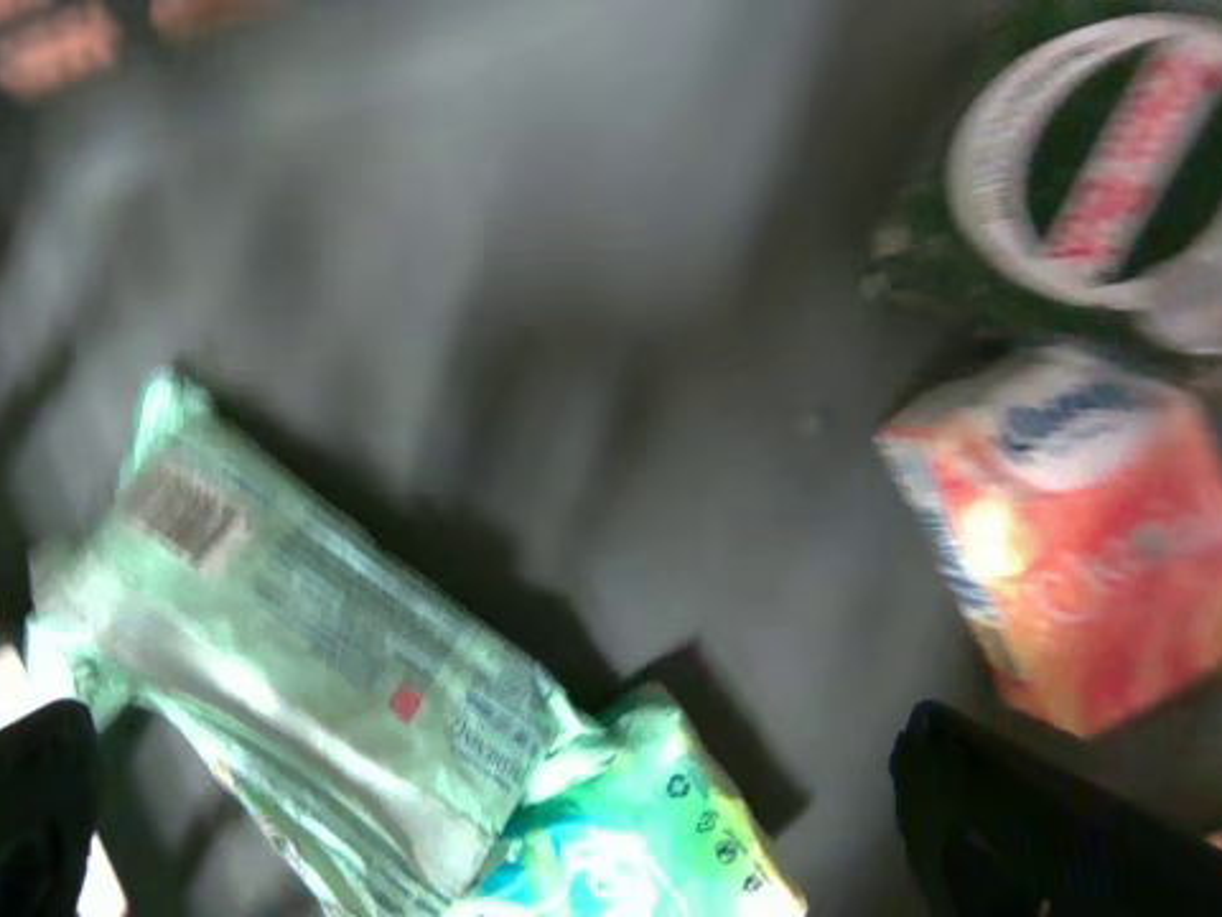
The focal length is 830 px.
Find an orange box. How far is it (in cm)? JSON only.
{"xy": [1083, 551], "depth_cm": 16.2}
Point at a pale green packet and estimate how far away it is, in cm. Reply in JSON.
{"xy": [309, 638], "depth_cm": 15.8}
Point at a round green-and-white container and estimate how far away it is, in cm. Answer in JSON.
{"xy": [1123, 166], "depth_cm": 15.0}
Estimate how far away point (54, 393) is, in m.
0.182
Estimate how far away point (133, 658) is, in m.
0.150
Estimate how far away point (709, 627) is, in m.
0.191
